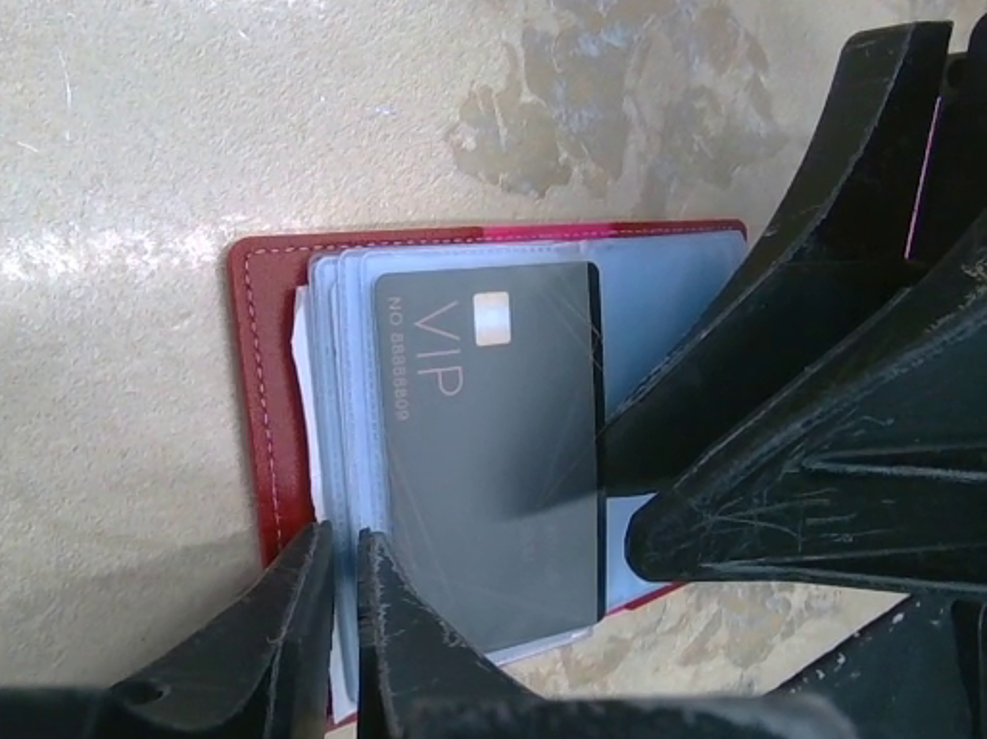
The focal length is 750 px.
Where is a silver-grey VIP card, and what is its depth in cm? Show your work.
Pixel: (490, 357)
Edge pixels: (484, 269), (509, 647)
Span in pixels = sqrt((509 - 484)**2 + (647 - 269)**2) = 379 px
Physical span ~ 8.6 cm
Distance = focal length * physical span / span in pixels = 750 * 8.6 / 379 = 17.0 cm
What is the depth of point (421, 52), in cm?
16.2
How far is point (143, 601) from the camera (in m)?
0.14
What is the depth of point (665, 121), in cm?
20.4
